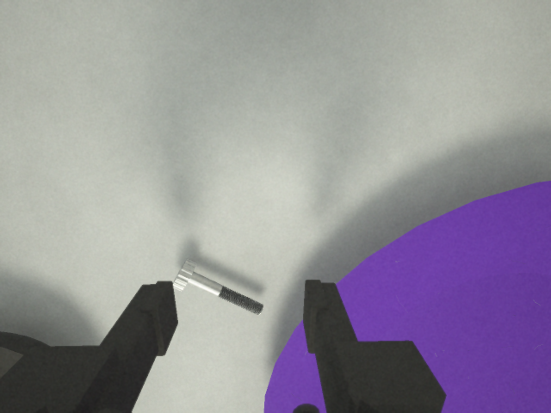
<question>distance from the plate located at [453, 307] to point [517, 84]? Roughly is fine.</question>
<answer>11 cm</answer>
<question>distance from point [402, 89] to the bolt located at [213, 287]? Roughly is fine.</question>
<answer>12 cm</answer>
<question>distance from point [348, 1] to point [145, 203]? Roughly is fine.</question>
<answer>11 cm</answer>
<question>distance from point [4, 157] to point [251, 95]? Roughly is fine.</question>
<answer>10 cm</answer>
